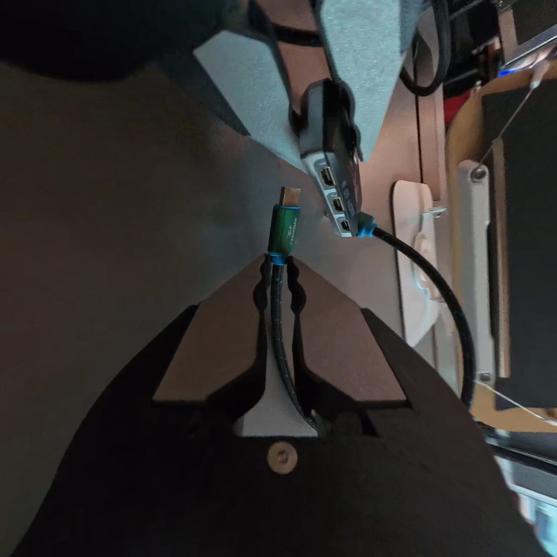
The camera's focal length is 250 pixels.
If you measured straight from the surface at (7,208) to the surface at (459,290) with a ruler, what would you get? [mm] Looks like 315 mm.
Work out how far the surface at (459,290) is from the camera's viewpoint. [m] About 0.247 m.
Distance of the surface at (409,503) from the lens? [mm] Close to 43 mm.
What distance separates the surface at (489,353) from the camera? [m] Maybe 0.237 m.
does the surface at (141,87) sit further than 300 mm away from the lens no
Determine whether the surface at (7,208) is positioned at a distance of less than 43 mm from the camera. no
